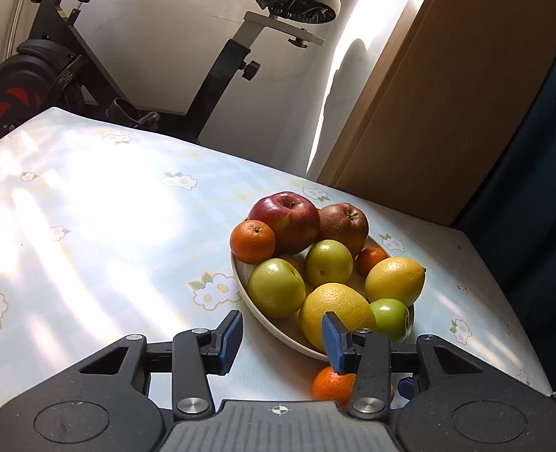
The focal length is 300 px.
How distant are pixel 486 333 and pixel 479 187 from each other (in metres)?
0.350

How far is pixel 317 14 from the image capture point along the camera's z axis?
58.0 cm

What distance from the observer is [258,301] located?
0.220 meters

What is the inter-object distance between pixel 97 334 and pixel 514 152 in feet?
2.399

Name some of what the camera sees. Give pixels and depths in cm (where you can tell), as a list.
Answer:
- tablecloth [87, 224]: 24.7 cm
- large lemon [340, 310]

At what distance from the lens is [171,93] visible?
94.9 centimetres

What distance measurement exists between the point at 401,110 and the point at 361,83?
108 millimetres

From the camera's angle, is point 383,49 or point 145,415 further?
point 383,49

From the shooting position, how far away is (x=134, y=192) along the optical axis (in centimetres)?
30.6

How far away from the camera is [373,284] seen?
0.275 meters

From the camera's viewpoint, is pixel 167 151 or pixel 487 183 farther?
pixel 487 183

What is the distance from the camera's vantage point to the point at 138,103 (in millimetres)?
943

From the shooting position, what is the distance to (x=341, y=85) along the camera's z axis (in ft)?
1.999

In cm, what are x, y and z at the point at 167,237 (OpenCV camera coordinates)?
(-10.6, 1.0, 27.4)

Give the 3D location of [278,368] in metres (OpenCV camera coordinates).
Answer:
(0.000, 0.110, 0.212)

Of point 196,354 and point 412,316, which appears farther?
point 412,316

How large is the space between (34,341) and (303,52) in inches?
41.02

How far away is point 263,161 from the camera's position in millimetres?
1152
